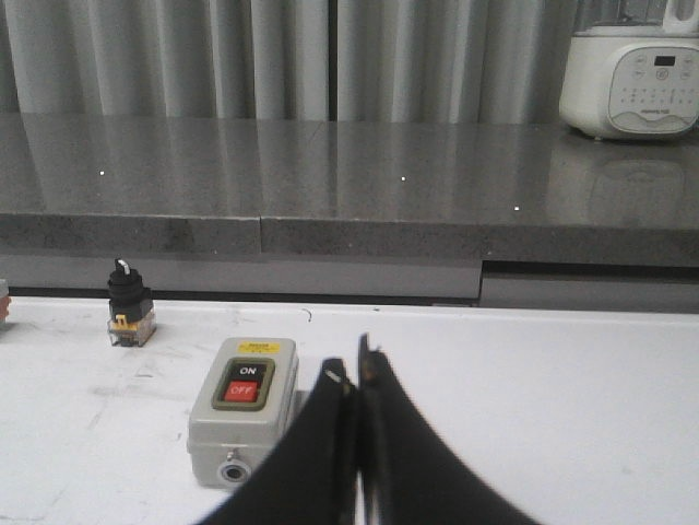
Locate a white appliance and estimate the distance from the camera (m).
(634, 71), 0.798m
